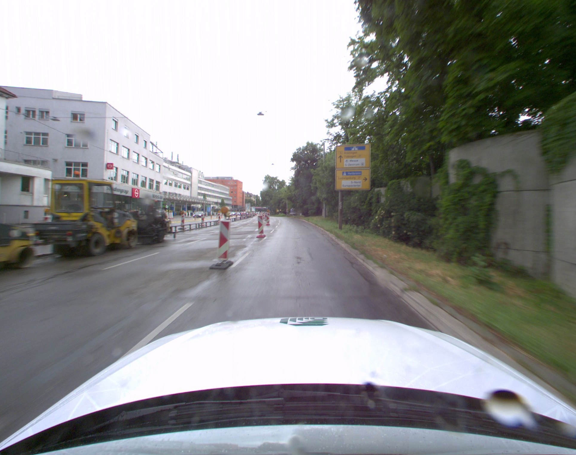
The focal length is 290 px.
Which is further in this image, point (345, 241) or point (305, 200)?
point (305, 200)

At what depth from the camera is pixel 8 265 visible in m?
8.34

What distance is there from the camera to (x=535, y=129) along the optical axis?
630 centimetres

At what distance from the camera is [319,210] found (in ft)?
164

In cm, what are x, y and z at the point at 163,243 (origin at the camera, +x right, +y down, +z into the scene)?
(-604, 74, 1461)

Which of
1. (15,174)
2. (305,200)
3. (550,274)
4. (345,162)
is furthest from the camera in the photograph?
(305,200)

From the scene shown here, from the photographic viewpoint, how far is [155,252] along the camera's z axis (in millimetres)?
11398

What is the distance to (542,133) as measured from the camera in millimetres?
5818

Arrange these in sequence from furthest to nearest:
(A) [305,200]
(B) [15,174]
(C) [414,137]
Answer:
(A) [305,200], (B) [15,174], (C) [414,137]

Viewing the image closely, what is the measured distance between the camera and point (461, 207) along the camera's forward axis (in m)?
8.58

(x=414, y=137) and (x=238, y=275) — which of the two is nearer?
(x=238, y=275)

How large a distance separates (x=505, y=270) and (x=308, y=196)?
50.6 meters

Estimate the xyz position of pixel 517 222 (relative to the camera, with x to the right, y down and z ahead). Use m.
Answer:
(5.94, -0.15, 7.25)

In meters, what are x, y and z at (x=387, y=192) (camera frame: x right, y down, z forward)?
(6.59, -2.33, 18.64)

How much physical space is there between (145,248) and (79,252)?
8.11 feet

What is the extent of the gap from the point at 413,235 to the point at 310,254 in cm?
680

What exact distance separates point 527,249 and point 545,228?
28.2 inches

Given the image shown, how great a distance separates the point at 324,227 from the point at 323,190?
10.5 meters

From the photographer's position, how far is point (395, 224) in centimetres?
1475

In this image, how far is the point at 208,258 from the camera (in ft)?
30.8

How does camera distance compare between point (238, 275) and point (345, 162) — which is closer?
point (238, 275)

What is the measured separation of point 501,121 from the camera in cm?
759

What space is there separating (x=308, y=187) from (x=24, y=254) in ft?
142
